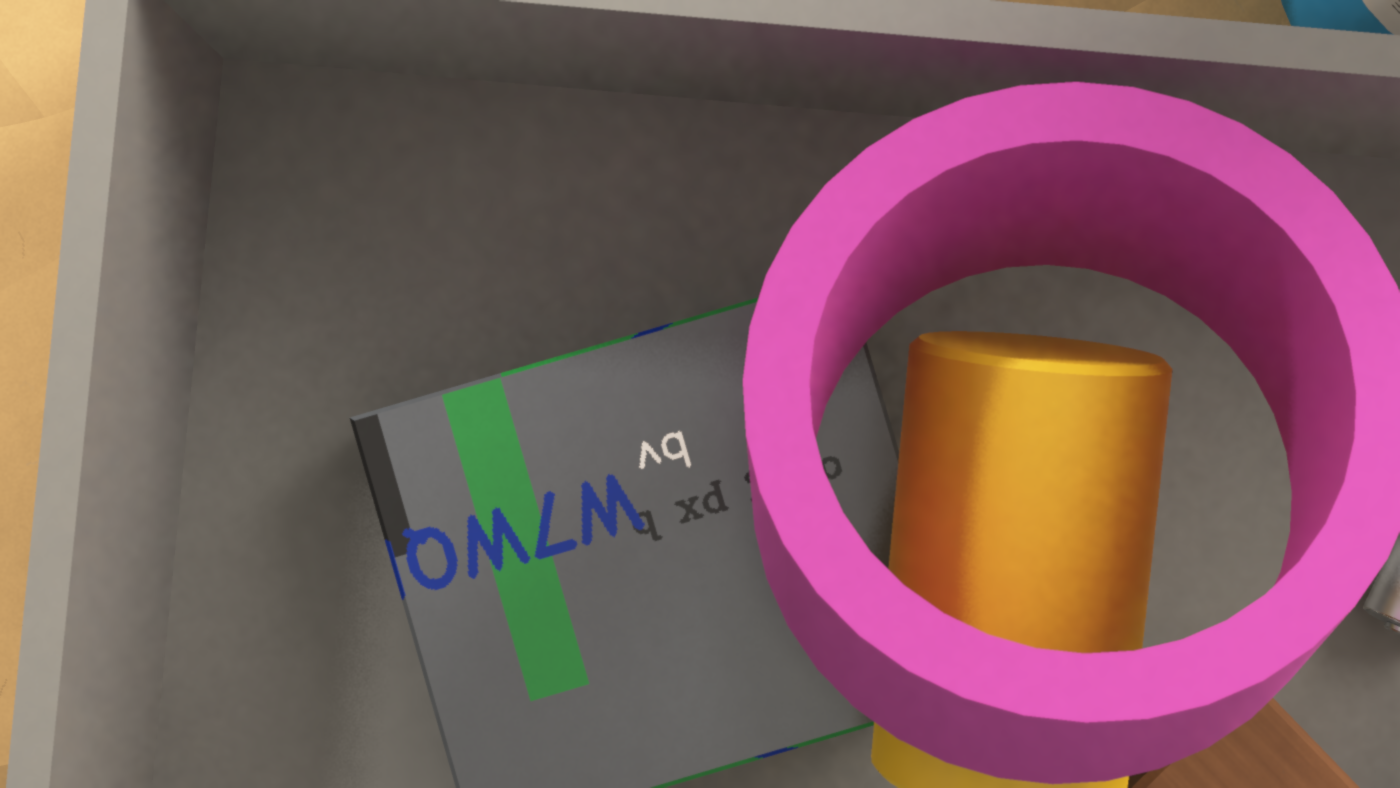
[INFO] Euclidean the box at x=611, y=560–the cylinder at x=1026, y=502 (centimetres): 8.1
[INFO] camera range to the box at x=611, y=560 (centimetres): 41.1
[INFO] distant one of the cylinder at x=1026, y=502, the spot at pixel x=1325, y=16: spot at pixel x=1325, y=16
[INFO] depth reading for the spot at pixel x=1280, y=719 (centimetres): 40.5
